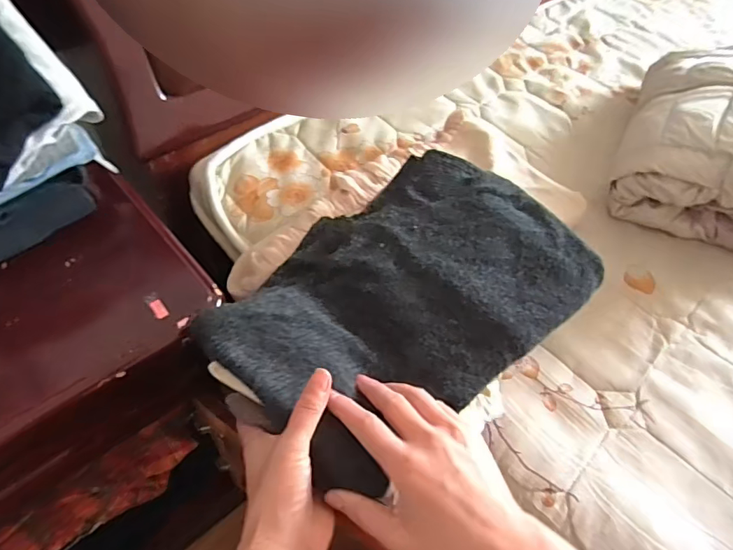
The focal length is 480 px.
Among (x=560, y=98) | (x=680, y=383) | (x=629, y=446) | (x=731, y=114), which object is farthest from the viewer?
(x=560, y=98)

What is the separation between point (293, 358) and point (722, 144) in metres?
0.595

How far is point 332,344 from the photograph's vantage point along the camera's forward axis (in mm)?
402

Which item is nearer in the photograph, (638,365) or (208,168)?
(638,365)

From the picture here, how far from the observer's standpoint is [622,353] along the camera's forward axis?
0.572 m

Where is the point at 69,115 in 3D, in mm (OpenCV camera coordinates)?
(-259, -139, 422)

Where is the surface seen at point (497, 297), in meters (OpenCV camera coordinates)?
(0.118, 0.020, 0.436)

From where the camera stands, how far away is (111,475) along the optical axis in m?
0.589

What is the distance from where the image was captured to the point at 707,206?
2.179ft

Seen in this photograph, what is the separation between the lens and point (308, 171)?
2.351 ft

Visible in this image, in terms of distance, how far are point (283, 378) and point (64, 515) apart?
40.8 centimetres

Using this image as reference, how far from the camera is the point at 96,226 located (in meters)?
0.545

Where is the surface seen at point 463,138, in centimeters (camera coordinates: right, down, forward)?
(13.7, -19.3, 68.7)

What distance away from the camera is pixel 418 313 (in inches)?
16.83

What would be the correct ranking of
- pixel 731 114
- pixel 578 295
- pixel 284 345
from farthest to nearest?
pixel 731 114
pixel 578 295
pixel 284 345

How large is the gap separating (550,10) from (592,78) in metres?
0.315

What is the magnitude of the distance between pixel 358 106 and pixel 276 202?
0.277m

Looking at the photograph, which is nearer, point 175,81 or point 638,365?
point 638,365

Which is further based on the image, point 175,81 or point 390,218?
point 175,81

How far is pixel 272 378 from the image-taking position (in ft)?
1.180

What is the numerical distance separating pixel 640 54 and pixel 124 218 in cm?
108.8

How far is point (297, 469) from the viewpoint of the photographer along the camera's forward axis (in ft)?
1.037

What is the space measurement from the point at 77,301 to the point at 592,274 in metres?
0.546
